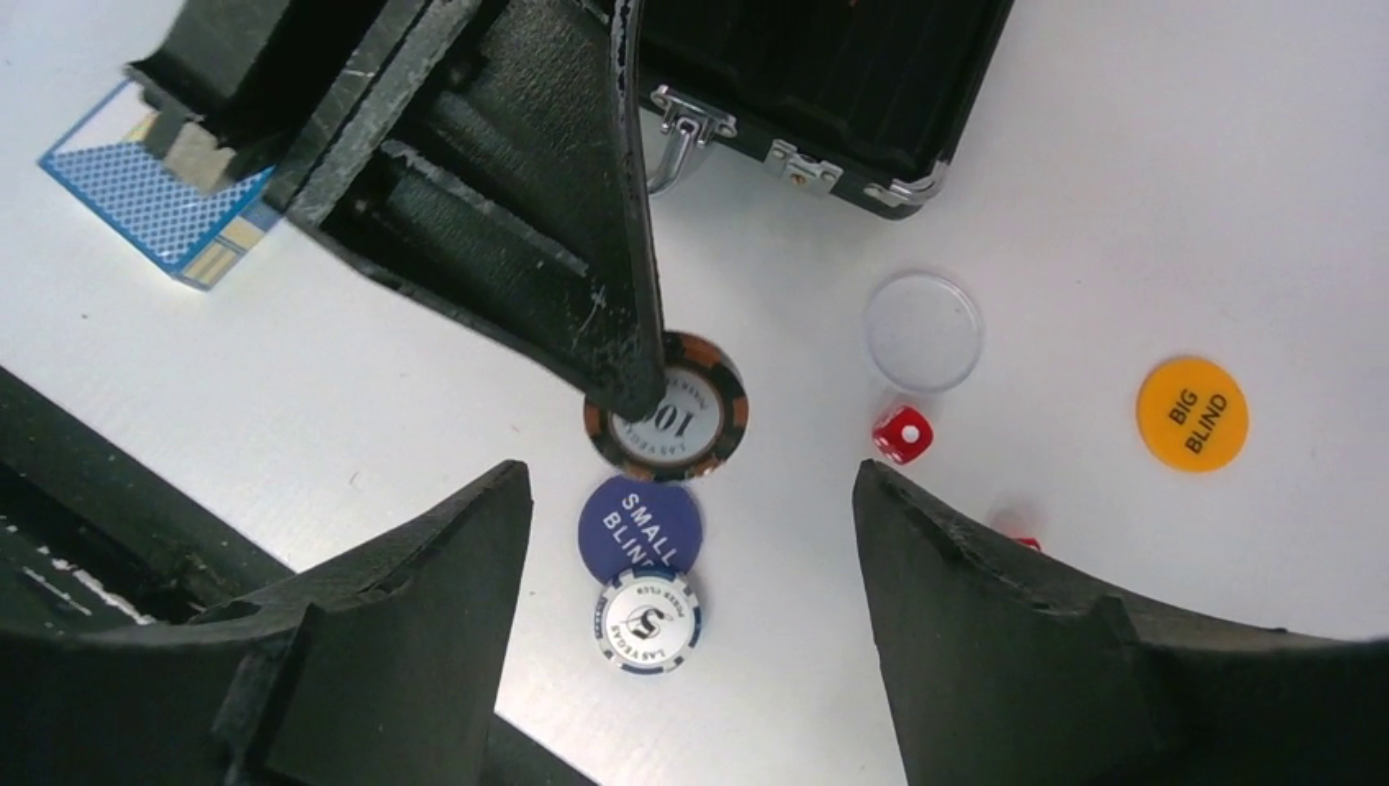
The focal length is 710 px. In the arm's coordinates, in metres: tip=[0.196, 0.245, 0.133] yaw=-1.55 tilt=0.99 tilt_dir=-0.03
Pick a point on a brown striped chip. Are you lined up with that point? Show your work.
Brown striped chip: at (680, 429)
Spot straight below the gripper: (686, 472)
Offset right in the picture: about -0.002 m
Offset up in the picture: about 0.010 m
Picture right, in the arm's axes = (cos(yaw), sin(yaw)) = (cos(-1.55), sin(-1.55)) = (0.021, -1.000)
Picture up, in the arm's axes = (-sin(yaw), cos(yaw)) = (1.000, 0.021)
Move = offset right * picture right + offset up * picture up = -0.002 * (0.021, -1.000) + 0.010 * (1.000, 0.021) = (0.010, 0.002) m
Goal = tip + move = (0.196, 0.245) + (0.010, 0.002) = (0.206, 0.247) m
Length of the move = sqrt(0.010^2 + 0.002^2) = 0.010 m
Lined up (within 0.02 m)? 0.010 < 0.02, so yes
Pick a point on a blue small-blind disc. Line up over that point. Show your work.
Blue small-blind disc: at (631, 524)
Spot straight below the gripper: (686, 472)
Offset right in the picture: about -0.014 m
Offset up in the picture: about -0.022 m
Picture right, in the arm's axes = (cos(yaw), sin(yaw)) = (cos(-1.55), sin(-1.55)) = (0.021, -1.000)
Picture up, in the arm's axes = (-sin(yaw), cos(yaw)) = (1.000, 0.021)
Move = offset right * picture right + offset up * picture up = -0.014 * (0.021, -1.000) + (-0.022) * (1.000, 0.021) = (-0.022, 0.014) m
Goal = tip + move = (0.196, 0.245) + (-0.022, 0.014) = (0.174, 0.259) m
Length of the move = sqrt((-0.022)^2 + 0.014^2) = 0.026 m
Lined up already (within 0.02 m)? 0.026 >= 0.02, so no
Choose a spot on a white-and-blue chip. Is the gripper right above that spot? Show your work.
White-and-blue chip: at (649, 619)
Spot straight below the gripper: (686, 472)
Offset right in the picture: about -0.007 m
Offset up in the picture: about -0.056 m
Picture right, in the arm's axes = (cos(yaw), sin(yaw)) = (cos(-1.55), sin(-1.55)) = (0.021, -1.000)
Picture up, in the arm's axes = (-sin(yaw), cos(yaw)) = (1.000, 0.021)
Move = offset right * picture right + offset up * picture up = -0.007 * (0.021, -1.000) + (-0.056) * (1.000, 0.021) = (-0.056, 0.006) m
Goal = tip + move = (0.196, 0.245) + (-0.056, 0.006) = (0.140, 0.251) m
Length of the move = sqrt((-0.056)^2 + 0.006^2) = 0.056 m
Lined up (within 0.02 m)? 0.056 >= 0.02, so no
